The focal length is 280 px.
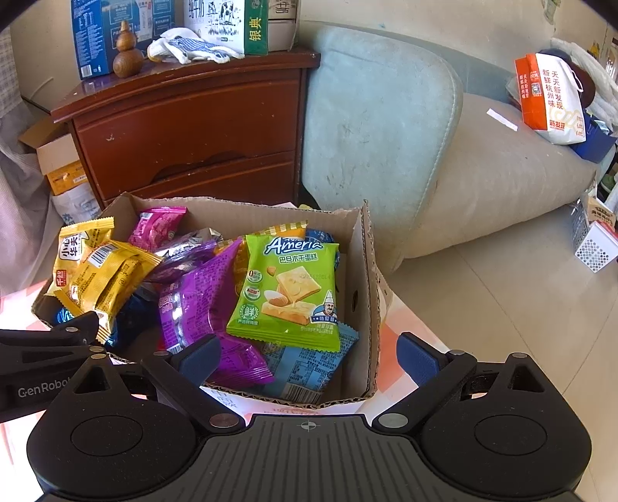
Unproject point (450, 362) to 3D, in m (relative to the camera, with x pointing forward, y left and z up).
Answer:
(0.081, -0.045, -0.031)

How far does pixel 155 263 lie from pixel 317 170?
44.2 cm

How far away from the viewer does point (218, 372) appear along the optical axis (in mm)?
186

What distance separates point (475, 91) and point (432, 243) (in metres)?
0.996

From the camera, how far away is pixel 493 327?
0.650 meters

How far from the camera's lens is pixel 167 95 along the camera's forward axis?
1.226 ft

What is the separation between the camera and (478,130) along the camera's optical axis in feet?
1.910

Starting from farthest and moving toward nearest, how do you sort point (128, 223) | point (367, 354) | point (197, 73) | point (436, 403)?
point (197, 73) > point (128, 223) > point (367, 354) > point (436, 403)

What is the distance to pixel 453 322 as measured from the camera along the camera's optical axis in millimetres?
655

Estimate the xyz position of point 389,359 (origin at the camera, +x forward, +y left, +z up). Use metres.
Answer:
(0.258, -0.076, -0.088)

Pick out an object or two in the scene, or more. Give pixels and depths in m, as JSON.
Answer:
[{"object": "green cake packet", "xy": [287, 293], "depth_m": 0.186}, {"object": "cardboard box", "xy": [367, 293], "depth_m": 0.210}]

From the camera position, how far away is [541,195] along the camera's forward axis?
0.616 metres

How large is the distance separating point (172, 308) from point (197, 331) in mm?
36

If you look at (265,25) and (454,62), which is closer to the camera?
(265,25)

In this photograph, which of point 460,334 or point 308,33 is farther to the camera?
point 460,334

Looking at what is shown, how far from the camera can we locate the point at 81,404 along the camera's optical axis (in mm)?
50

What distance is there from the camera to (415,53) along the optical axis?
26.6 cm

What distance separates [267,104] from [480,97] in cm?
99.5
